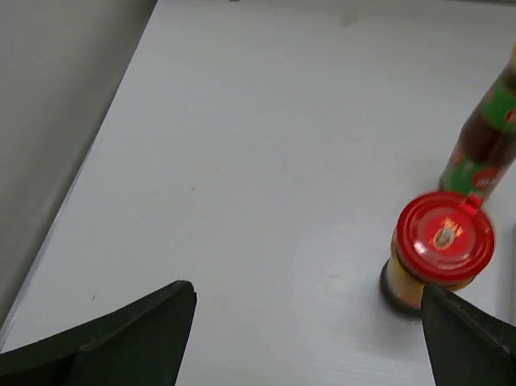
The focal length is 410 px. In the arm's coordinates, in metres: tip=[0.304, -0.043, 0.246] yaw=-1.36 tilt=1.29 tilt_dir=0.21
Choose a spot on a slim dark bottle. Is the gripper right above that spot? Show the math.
Slim dark bottle: pixel (496, 129)
Going straight down, the gripper lands at: (320, 368)
Error right in the image ≈ 0.138 m
Error up in the image ≈ 0.162 m
Image right, in the arm's axes = (cos(yaw), sin(yaw)) = (cos(-1.36), sin(-1.36)) = (0.209, -0.978)
Image up, in the arm's axes = (-sin(yaw), cos(yaw)) = (0.978, 0.209)
Move = error right × image right + error up × image up = 0.138 × (0.209, -0.978) + 0.162 × (0.978, 0.209) = (0.187, -0.101) m
Goal = tip + move = (0.304, -0.043) + (0.187, -0.101) = (0.491, -0.144) m
Length of the move = √(0.187² + (-0.101)²) = 0.213 m
Lined up (within 0.02 m)? 0.213 ≥ 0.02, so no
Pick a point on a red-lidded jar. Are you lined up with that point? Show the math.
Red-lidded jar: pixel (443, 242)
Going straight down, the gripper lands at: (320, 368)
Error right in the image ≈ 0.083 m
Error up in the image ≈ 0.064 m
Image right, in the arm's axes = (cos(yaw), sin(yaw)) = (cos(-1.36), sin(-1.36)) = (0.209, -0.978)
Image up, in the arm's axes = (-sin(yaw), cos(yaw)) = (0.978, 0.209)
Move = error right × image right + error up × image up = 0.083 × (0.209, -0.978) + 0.064 × (0.978, 0.209) = (0.080, -0.068) m
Goal = tip + move = (0.304, -0.043) + (0.080, -0.068) = (0.384, -0.111) m
Length of the move = √(0.080² + (-0.068)²) = 0.105 m
Lined up (within 0.02 m)? 0.105 ≥ 0.02, so no
